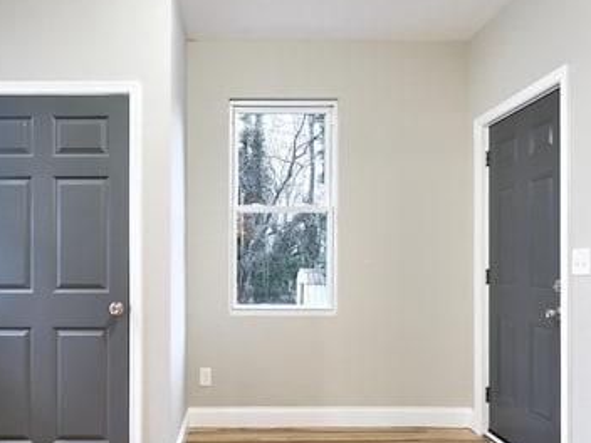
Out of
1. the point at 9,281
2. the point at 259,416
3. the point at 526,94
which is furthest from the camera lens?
the point at 259,416

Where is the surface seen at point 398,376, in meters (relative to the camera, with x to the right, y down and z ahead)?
(0.71, 1.09, 4.50)

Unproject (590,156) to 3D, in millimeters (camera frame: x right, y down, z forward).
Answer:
(1324, -287, 3061)

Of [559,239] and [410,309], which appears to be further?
[410,309]

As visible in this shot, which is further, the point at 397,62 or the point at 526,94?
the point at 397,62

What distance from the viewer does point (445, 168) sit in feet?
15.1

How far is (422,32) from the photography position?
14.7 ft

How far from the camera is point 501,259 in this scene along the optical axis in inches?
164

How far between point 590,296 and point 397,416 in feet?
6.18

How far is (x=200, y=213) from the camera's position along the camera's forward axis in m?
4.41

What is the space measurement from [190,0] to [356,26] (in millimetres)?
1129

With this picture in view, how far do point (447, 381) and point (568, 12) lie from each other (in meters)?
2.48

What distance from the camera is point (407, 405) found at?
4.49 m

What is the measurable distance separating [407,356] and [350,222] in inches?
40.2

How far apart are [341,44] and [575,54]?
1735mm

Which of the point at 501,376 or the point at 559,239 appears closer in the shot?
the point at 559,239

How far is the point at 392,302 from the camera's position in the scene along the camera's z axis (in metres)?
4.52

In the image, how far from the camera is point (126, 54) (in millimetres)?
3240

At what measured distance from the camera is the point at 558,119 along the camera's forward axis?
3.38 meters

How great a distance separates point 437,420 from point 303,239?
1570 millimetres

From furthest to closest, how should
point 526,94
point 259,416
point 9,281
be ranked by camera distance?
point 259,416, point 526,94, point 9,281

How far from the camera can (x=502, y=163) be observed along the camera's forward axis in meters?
4.13

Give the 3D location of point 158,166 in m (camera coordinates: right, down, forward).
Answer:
(-0.70, -0.28, 3.23)
